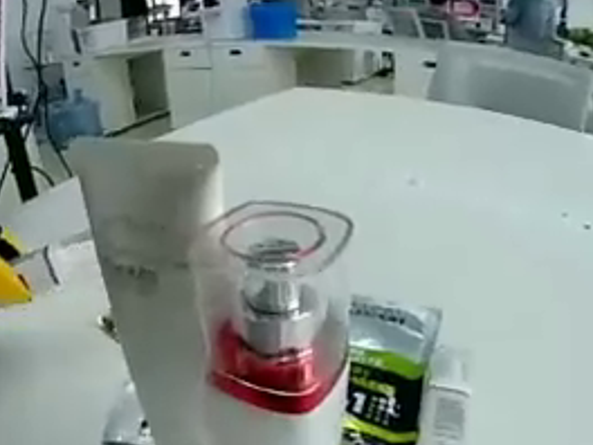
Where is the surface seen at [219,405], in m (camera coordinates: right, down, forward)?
(-0.024, 0.058, 0.140)

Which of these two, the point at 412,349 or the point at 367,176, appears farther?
the point at 367,176

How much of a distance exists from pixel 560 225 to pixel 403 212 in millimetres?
194

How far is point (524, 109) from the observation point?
3.583 feet

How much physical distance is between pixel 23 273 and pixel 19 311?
0.10m

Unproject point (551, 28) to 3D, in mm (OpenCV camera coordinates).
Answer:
(1992, -1598, 3111)

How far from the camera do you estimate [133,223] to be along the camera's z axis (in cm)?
14.3

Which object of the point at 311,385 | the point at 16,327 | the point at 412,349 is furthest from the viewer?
the point at 16,327

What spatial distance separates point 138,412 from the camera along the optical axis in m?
0.26

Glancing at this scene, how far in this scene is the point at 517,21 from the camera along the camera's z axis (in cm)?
327.3

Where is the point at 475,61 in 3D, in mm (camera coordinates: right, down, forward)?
(489, -455, 1189)

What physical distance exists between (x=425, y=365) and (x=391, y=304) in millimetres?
72

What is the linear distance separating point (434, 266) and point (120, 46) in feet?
11.86

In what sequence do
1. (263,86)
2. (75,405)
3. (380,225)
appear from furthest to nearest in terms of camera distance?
(263,86), (380,225), (75,405)

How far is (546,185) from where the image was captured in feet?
2.02

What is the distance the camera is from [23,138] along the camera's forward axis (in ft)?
2.42

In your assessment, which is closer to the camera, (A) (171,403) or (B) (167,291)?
(B) (167,291)

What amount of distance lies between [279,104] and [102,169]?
0.95 m

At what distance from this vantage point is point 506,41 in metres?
3.41

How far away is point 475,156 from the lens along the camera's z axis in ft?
2.35

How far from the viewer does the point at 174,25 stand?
405.9 cm

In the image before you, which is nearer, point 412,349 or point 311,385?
point 311,385

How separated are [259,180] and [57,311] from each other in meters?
0.32
